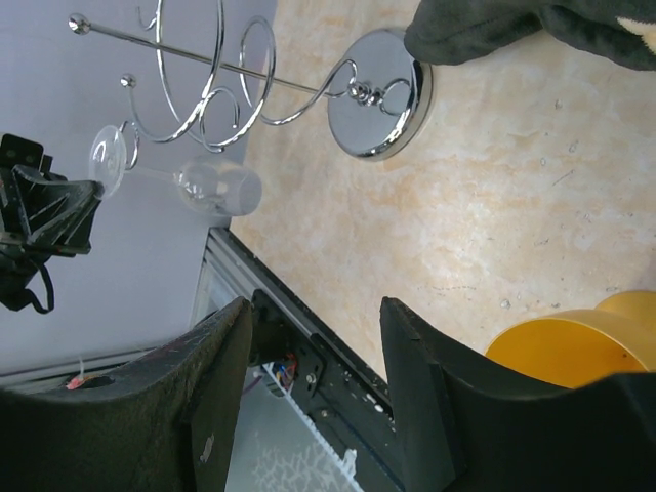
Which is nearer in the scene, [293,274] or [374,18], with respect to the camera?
[374,18]

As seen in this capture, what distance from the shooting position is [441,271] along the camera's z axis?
1.378 ft

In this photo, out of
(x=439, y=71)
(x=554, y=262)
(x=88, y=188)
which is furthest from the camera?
(x=439, y=71)

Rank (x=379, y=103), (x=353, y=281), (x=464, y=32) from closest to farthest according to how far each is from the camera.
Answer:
1. (x=464, y=32)
2. (x=379, y=103)
3. (x=353, y=281)

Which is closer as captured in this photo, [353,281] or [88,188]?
[88,188]

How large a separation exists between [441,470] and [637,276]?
30.0cm

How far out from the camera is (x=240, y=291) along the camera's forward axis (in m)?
0.732

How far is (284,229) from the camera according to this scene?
2.067 feet

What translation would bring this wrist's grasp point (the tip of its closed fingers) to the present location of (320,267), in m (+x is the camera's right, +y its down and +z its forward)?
(-0.007, 0.005, 0.419)

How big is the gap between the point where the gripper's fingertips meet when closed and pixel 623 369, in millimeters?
233

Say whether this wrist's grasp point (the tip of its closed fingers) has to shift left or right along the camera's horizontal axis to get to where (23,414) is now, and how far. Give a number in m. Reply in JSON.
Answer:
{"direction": "left", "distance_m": 0.026}

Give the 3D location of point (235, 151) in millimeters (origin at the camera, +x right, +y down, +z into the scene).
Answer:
(-168, -178, 727)

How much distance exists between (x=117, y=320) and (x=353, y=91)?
0.650 metres

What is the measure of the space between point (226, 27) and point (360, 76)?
327mm

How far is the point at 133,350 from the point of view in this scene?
2.786 ft

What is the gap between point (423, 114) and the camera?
42.4 centimetres

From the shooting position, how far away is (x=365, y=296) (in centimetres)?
50.4

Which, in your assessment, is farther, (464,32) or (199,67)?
(199,67)

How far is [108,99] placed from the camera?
60.7cm

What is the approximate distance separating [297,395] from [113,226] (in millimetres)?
435

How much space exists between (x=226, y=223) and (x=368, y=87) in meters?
0.463

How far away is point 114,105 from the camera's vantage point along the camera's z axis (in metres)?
0.615

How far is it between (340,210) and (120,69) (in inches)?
15.81

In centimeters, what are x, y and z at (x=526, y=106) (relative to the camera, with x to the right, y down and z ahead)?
(17.4, -12.5, 34.8)

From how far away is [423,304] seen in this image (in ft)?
1.435

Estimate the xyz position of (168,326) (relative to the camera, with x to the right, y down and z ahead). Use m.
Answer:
(-0.349, 0.169, 0.877)

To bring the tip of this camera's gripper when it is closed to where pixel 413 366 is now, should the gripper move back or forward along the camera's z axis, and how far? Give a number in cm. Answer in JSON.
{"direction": "back", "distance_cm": 5.1}
